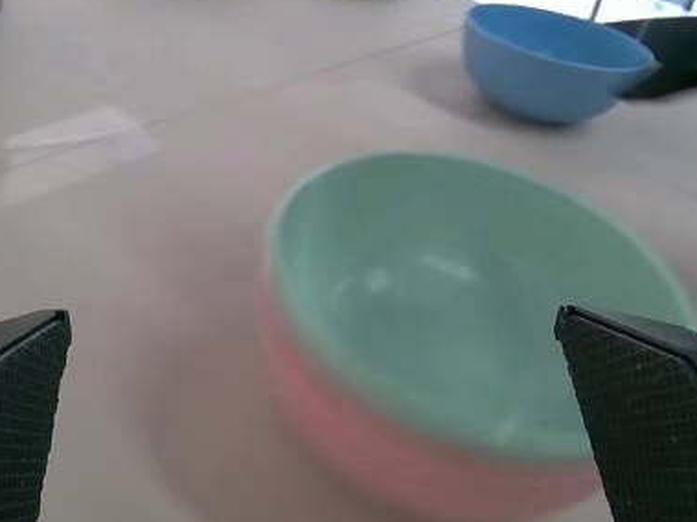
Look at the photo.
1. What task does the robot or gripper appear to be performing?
Stacking or unstacking bowls
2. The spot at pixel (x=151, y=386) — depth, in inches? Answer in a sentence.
In camera coordinates, the spot at pixel (x=151, y=386) has a depth of 10.0 inches.
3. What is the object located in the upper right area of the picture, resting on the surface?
A blue bowl
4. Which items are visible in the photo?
Green, pink and blue bowls, black gripper fingers, tape, and a light-coloured surface
